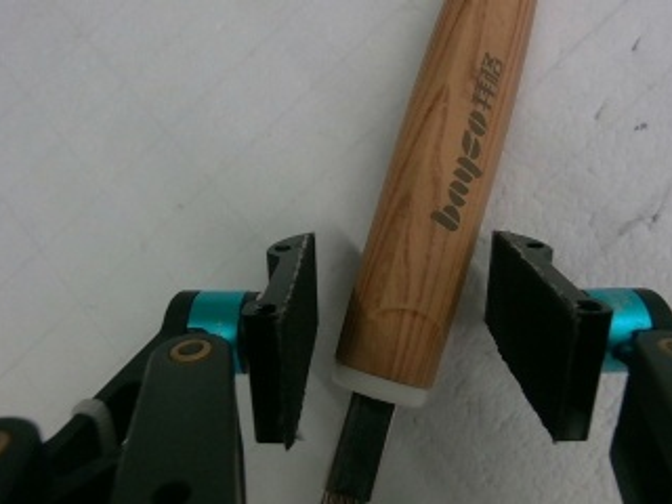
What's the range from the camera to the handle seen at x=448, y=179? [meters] 0.097 m from the camera.
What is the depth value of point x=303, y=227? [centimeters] Point x=303, y=227 sits about 12.0 cm away.
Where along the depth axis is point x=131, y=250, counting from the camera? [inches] Estimated at 5.0 in.
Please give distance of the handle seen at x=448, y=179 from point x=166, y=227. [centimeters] Best guess: 7.7 cm.
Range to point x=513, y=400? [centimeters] 10.7 cm, roughly.
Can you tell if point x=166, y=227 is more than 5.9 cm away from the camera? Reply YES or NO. YES
